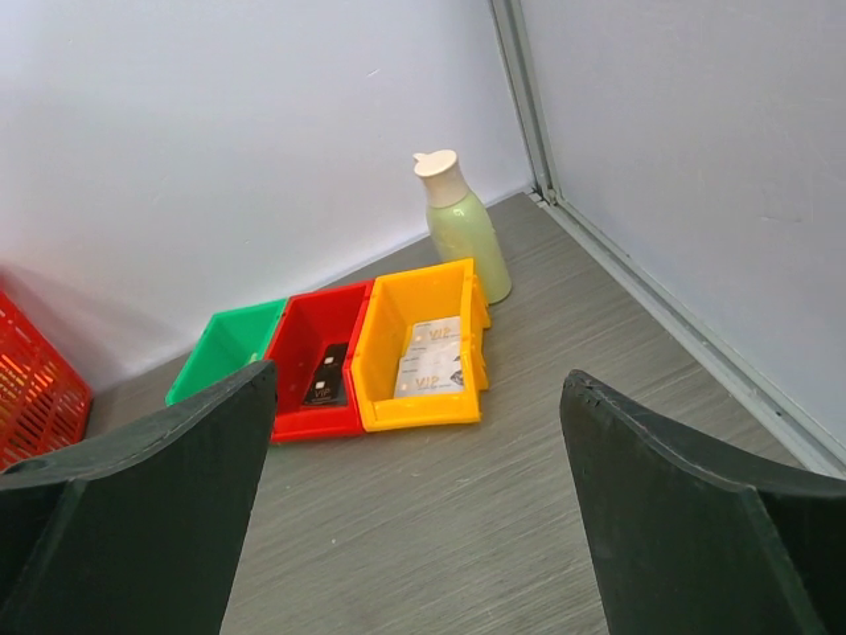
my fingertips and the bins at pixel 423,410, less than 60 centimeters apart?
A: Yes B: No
A: Yes
